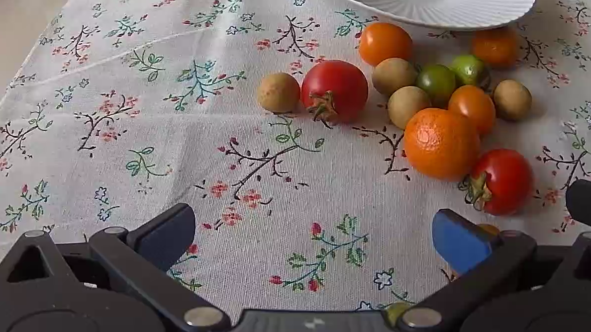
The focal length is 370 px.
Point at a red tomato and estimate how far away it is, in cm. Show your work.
Pixel: (334, 92)
Edge pixels: (301, 91), (367, 91)
Apparent span = 367 - 301 = 66 px
Actual span ≈ 3.9 cm
Distance = focal length * actual span / apparent span = 370 * 3.9 / 66 = 21.9 cm
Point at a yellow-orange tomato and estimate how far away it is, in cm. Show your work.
Pixel: (384, 41)
Edge pixels: (358, 47), (410, 37)
Apparent span = sqrt((410 - 358)^2 + (47 - 37)^2) = 53 px
Actual span ≈ 3.6 cm
Distance = focal length * actual span / apparent span = 370 * 3.6 / 53 = 25.1 cm
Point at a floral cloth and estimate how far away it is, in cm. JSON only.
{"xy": [130, 113], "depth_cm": 23.3}
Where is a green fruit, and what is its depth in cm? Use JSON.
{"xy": [437, 79], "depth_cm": 22.1}
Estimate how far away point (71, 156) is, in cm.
21.1
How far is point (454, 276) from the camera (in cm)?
16.9
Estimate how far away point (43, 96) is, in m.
0.244
